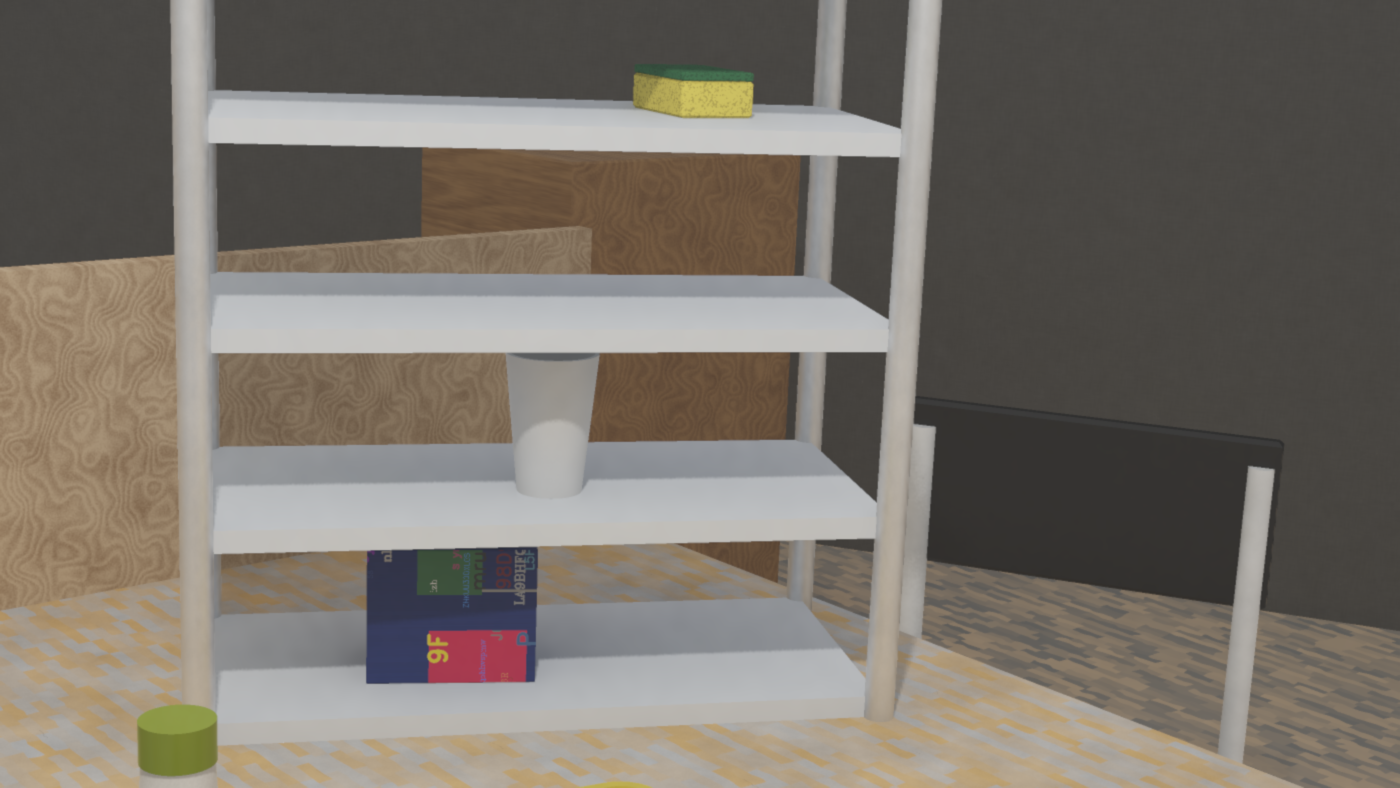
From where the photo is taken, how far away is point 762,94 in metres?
4.45

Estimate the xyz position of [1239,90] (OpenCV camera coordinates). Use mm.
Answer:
(1120, -630, 4082)

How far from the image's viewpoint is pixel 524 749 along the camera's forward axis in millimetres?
1320

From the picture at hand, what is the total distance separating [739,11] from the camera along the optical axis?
4433 millimetres

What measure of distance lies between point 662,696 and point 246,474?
337 millimetres

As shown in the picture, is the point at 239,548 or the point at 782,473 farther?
the point at 782,473

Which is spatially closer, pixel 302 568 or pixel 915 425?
pixel 302 568

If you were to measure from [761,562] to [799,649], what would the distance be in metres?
2.27

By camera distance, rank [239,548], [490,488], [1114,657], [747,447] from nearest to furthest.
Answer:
[239,548] → [490,488] → [747,447] → [1114,657]

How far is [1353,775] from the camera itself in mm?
3410

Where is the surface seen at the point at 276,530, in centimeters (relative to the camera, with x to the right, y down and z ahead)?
(-27.6, 8.9, 128.0)

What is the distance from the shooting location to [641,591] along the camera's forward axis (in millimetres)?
1655

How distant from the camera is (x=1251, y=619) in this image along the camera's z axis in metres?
2.18

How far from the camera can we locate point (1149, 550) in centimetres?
221.5

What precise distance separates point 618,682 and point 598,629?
11.2 cm

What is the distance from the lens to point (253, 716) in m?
1.32

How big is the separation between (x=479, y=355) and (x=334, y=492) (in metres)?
0.44
